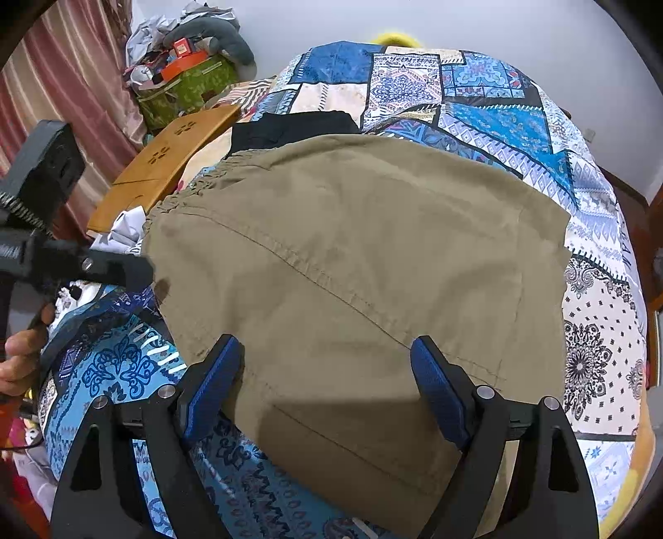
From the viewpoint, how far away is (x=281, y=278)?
0.133 metres

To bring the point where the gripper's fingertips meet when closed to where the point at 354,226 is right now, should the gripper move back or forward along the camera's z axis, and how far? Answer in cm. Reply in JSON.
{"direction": "forward", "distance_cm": 2.3}

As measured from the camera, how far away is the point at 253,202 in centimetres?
17.2

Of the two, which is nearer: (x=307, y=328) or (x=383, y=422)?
(x=383, y=422)

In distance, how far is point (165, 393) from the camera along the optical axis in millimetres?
64

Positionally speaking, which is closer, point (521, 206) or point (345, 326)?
point (345, 326)

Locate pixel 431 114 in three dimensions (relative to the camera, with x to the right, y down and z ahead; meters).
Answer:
(0.134, -0.201, 0.253)

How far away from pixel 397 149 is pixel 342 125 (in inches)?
9.56

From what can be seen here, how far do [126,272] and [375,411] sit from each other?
133 millimetres

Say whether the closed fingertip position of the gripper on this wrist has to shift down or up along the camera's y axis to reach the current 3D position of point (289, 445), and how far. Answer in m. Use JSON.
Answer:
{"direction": "down", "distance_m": 0.033}

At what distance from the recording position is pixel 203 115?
649 mm

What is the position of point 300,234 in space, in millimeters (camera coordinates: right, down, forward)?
(-14, -24, 149)

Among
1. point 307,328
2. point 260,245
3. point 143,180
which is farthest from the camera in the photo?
point 143,180

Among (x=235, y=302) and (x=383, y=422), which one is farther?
(x=235, y=302)

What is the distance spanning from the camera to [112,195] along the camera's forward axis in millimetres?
527

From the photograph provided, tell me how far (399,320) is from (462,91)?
57.1 cm

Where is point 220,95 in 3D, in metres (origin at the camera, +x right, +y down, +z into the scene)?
(-0.434, -0.747, 0.808)

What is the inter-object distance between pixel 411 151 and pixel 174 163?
0.567 metres

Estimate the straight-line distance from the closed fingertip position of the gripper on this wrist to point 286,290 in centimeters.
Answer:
3.5

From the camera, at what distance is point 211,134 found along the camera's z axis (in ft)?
1.838

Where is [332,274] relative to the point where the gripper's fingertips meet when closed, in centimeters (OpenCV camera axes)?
(0.3, -3.7, 0.5)

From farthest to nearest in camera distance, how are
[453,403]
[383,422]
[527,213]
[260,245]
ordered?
[527,213], [260,245], [383,422], [453,403]

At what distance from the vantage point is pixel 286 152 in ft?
0.684

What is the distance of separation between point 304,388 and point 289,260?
0.227ft

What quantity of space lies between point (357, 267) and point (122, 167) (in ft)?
5.669

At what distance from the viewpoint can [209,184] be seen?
0.196 metres

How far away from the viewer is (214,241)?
0.502 feet
